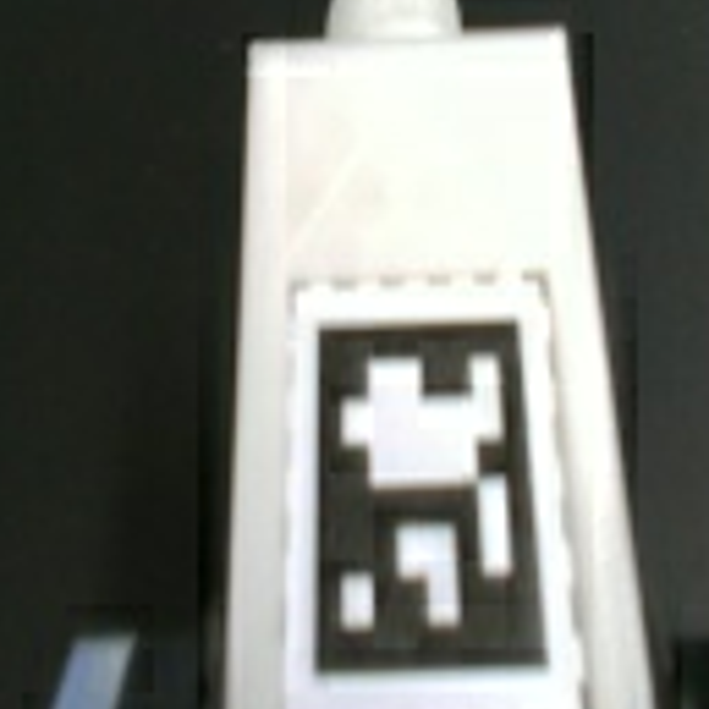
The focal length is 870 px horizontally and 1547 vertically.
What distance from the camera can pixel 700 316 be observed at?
0.122m

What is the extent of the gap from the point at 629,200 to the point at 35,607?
0.288ft

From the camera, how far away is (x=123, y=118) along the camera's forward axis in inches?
5.32

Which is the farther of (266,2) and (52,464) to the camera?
(266,2)

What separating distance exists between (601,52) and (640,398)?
0.120ft

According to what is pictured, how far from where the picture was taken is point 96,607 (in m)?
0.111

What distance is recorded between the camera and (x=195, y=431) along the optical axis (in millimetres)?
118

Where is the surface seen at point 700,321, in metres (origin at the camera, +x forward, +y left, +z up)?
(0.122, -0.049, 0.003)

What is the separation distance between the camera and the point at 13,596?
0.111 meters

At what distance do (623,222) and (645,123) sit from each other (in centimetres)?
1.2

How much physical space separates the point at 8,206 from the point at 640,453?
3.65 inches

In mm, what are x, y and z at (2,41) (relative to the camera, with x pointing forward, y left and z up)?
(141, 57, 29)

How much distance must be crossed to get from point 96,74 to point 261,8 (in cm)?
2.7

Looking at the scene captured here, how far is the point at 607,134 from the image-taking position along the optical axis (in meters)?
0.132

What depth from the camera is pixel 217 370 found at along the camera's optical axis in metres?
0.121

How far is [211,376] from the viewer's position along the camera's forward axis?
0.120 metres

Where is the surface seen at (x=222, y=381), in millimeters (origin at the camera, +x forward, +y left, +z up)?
(120, 18, -2)

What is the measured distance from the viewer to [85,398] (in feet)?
0.393
